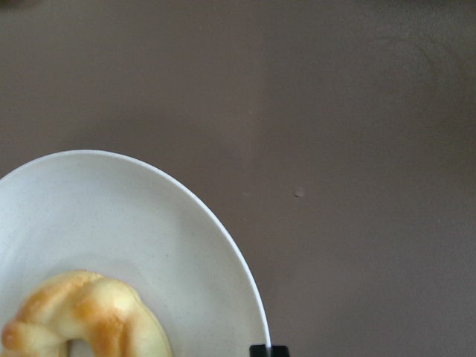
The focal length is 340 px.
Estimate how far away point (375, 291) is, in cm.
19.5
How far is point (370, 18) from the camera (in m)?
0.204
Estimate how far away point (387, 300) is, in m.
0.193
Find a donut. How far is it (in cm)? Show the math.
Position in the image: (85, 305)
Endpoints: (85, 271), (85, 341)
Size in the image = 341 − 271 = 70 px
True size ≈ 3.6 cm
Depth = focal length × true size / size in the image = 340 × 3.6 / 70 = 17.5 cm
